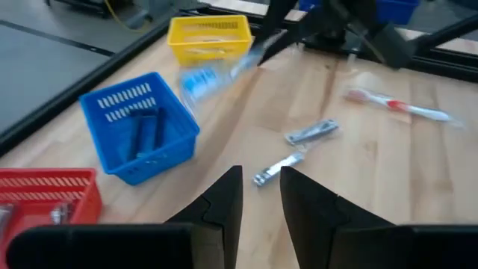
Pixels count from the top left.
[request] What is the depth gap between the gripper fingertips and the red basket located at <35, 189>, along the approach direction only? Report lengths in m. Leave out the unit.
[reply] 0.14
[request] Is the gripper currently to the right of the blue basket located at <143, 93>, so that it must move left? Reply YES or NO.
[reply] YES.
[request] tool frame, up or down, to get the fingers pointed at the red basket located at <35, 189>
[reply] down
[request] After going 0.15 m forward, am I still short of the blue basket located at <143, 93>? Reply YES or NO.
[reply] YES.
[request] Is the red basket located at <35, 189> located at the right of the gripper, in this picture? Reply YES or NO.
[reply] NO.
